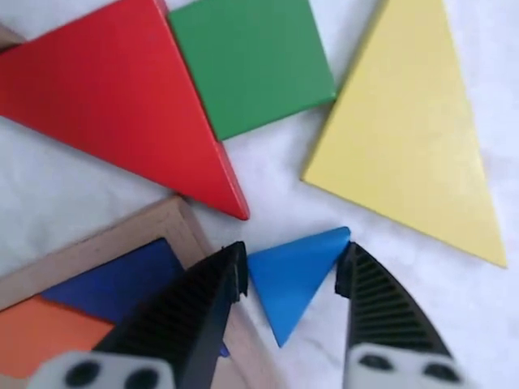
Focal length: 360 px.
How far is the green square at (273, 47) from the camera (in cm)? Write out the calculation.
Actual size: about 3.2 cm
Endpoints: (191, 77), (318, 31)
Size in pixels = sqrt((318 - 191)^2 + (77 - 31)^2) = 135 px
Distance from the camera = focal length * actual size / size in pixels = 360 * 3.2 / 135 = 8.5 cm
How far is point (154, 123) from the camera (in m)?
0.092
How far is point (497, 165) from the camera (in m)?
0.101
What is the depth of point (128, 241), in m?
0.107
